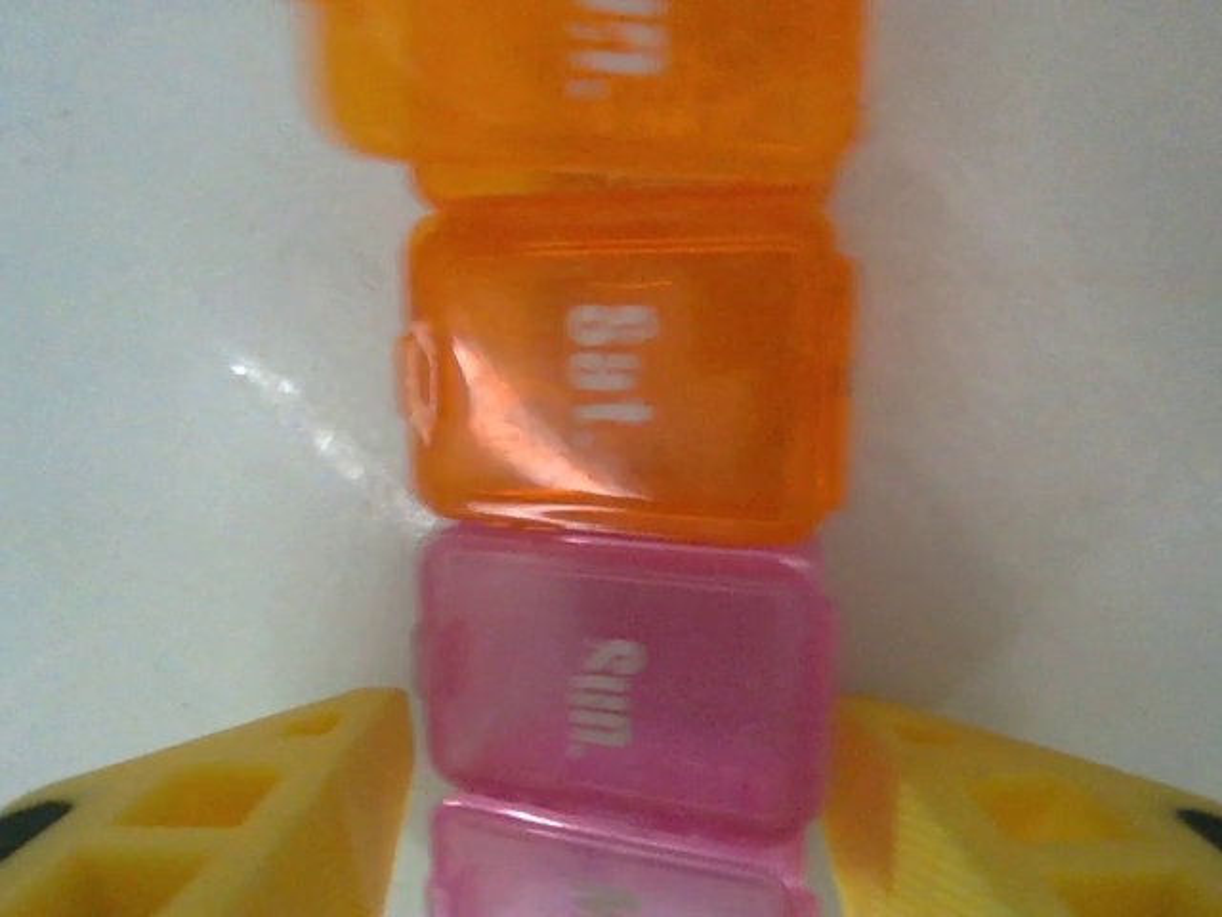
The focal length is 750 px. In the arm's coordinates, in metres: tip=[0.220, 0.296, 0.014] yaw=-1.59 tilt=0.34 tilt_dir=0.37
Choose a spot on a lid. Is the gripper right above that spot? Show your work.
Lid: at (573, 77)
Where the gripper would land: (618, 726)
Error right in the picture ≈ 0.000 m
Error up in the picture ≈ 0.068 m
Picture right, in the arm's axes = (cos(yaw), sin(yaw)) = (cos(-1.59), sin(-1.59)) = (-0.019, -1.000)
Picture up, in the arm's axes = (-sin(yaw), cos(yaw)) = (1.000, -0.019)
Move = error right × picture right + error up × picture up = 0.000 × (-0.019, -1.000) + 0.068 × (1.000, -0.019) = (0.068, -0.001) m
Goal = tip + move = (0.220, 0.296) + (0.068, -0.001) = (0.288, 0.295) m
Length of the move = √(0.068² + (-0.001)²) = 0.068 m
Lined up (within 0.02 m)? 0.068 ≥ 0.02, so no
